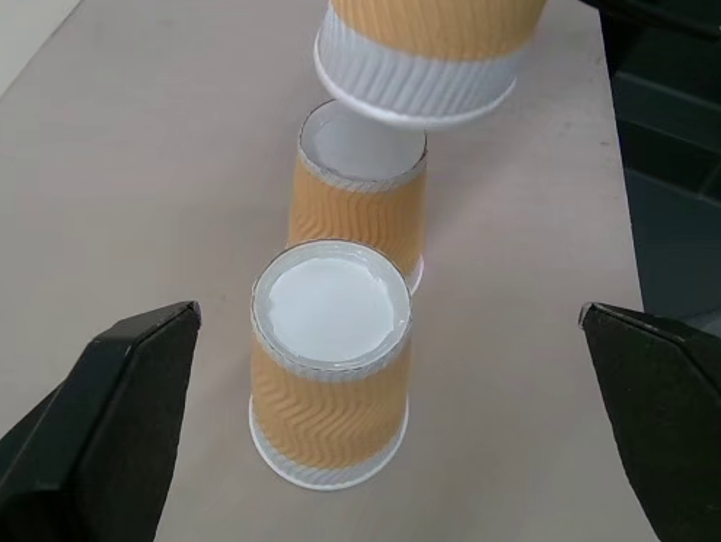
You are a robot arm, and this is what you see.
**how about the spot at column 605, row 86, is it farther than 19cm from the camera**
Yes

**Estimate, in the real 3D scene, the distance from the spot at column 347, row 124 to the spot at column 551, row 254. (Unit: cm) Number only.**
14.4

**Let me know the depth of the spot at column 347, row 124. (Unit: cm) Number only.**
23.4

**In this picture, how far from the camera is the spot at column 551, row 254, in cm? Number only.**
31.5

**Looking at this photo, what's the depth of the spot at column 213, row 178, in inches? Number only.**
12.9

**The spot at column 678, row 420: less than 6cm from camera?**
No

